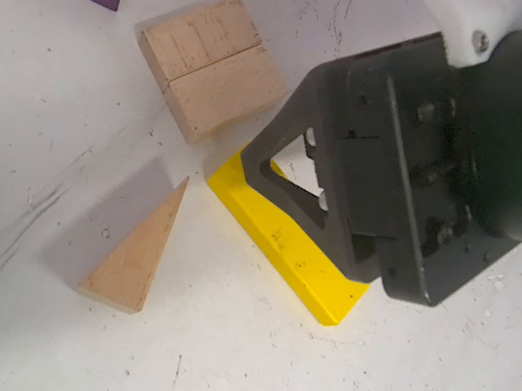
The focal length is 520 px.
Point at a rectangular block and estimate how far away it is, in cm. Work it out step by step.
Position in the image: (238, 87)
Opposite edges: (173, 115), (277, 69)
Size in pixels = √((277 - 173)² + (115 - 69)²) = 114 px
True size ≈ 6.0 cm
Distance = focal length · true size / size in pixels = 520 · 6.0 / 114 = 27.4 cm
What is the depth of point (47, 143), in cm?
23.9
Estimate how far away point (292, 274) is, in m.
0.25
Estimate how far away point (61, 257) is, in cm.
22.8
